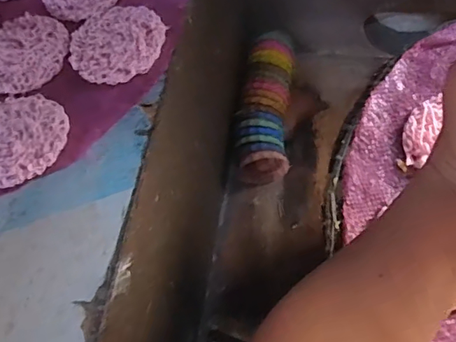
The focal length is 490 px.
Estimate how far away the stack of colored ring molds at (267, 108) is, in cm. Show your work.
Opposite edges: (268, 32), (259, 184)
True size ~ 19.3 cm
Size in the image = sqrt((268 - 259)**2 + (184 - 32)**2) = 152 px
Depth = focal length * true size / size in the image = 490 * 19.3 / 152 = 62.2 cm
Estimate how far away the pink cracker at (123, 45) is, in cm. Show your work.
Opposite edges: (69, 44), (164, 44)
True size ~ 8.1 cm
Size in the image = 164 - 69 = 95 px
Depth = focal length * true size / size in the image = 490 * 8.1 / 95 = 41.8 cm
